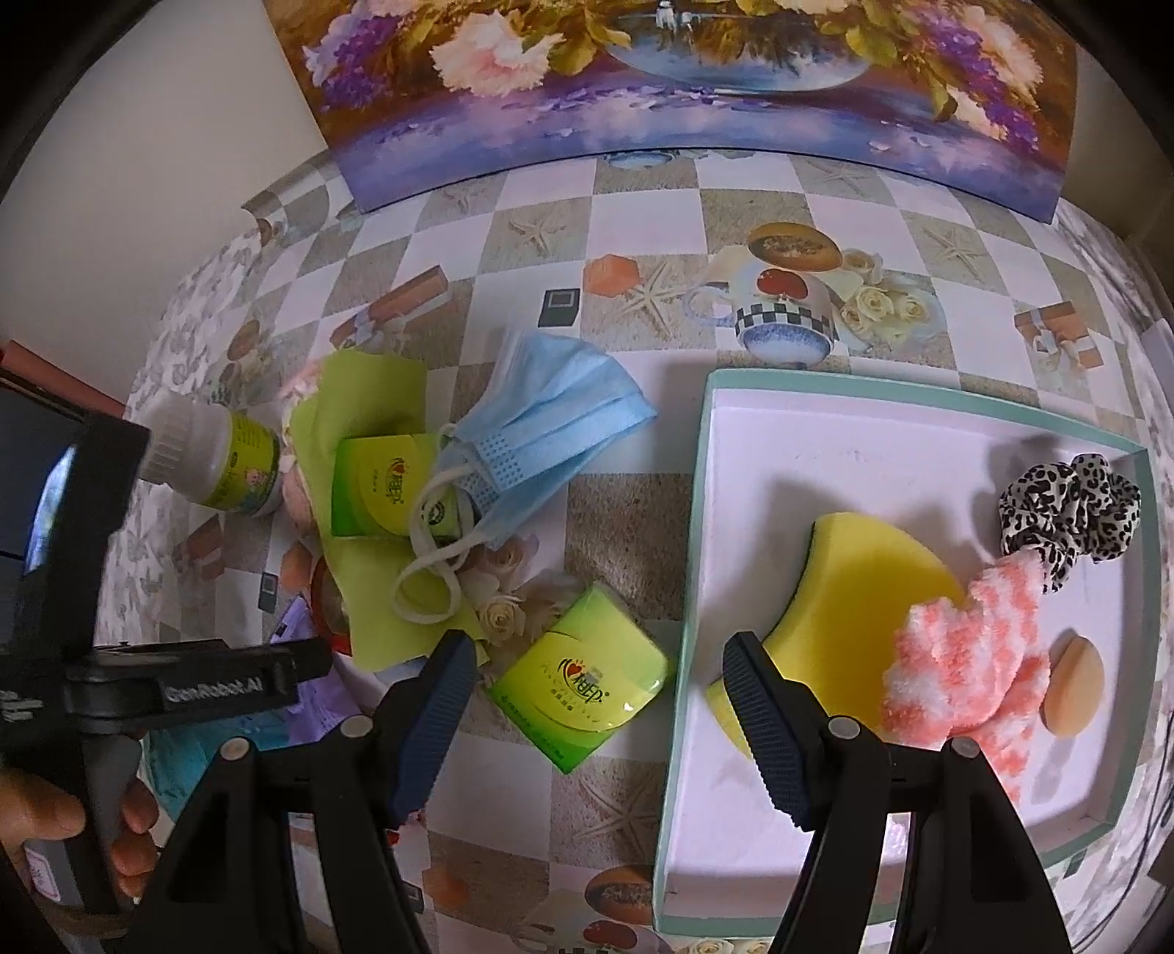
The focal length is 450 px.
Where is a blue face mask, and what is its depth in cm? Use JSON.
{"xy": [556, 402], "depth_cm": 17.1}
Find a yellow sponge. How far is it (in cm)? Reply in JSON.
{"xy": [866, 571], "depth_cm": 13.2}
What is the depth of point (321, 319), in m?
0.26
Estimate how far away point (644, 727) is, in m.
0.17
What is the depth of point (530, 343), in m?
0.18
